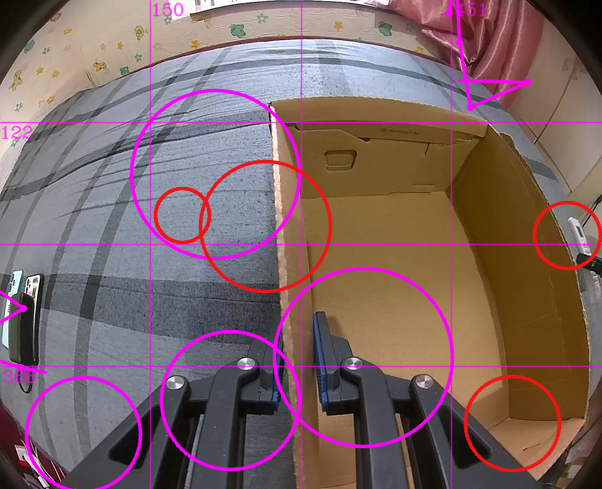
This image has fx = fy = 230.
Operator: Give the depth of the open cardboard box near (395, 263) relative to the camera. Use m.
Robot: 0.205 m
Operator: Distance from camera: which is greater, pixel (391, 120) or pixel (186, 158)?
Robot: Pixel (186, 158)
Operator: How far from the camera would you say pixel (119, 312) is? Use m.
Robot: 0.183 m
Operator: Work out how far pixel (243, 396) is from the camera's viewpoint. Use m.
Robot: 0.068 m
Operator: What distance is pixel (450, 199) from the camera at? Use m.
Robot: 0.239 m
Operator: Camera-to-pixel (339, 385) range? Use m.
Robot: 0.074 m
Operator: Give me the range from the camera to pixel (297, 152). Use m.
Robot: 0.186 m
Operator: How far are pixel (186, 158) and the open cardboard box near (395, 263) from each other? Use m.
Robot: 0.300 m
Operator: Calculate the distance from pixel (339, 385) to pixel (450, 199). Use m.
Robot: 0.271 m
